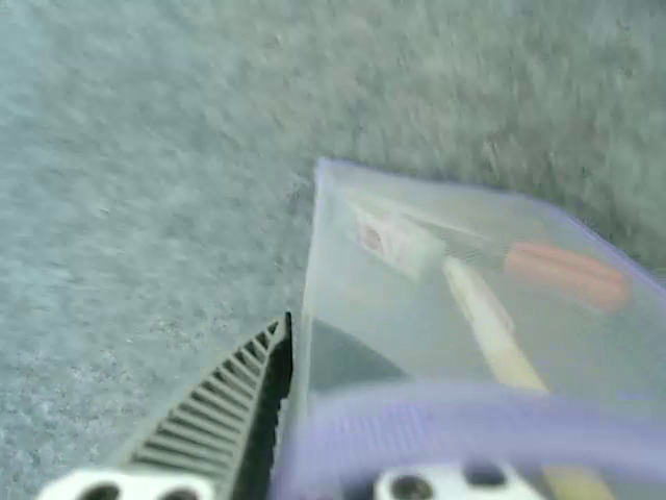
> How far is it from the surface at x=120, y=184 over to the surface at x=421, y=74?
[A] 0.043 meters
[B] 0.371 meters
[C] 0.089 meters
[D] 0.182 meters
D
> camera distance: the surface at x=335, y=225 less than the surface at x=120, y=184?
[A] Yes
[B] No
A
> What depth would a depth sensor at the camera report for the surface at x=421, y=74?
[A] 0.711 meters
[B] 0.437 meters
[C] 0.165 meters
[D] 0.269 meters
D
> How far into the scene is the surface at x=88, y=36, counting from the camera?
[A] 0.273 meters
[B] 0.526 meters
A
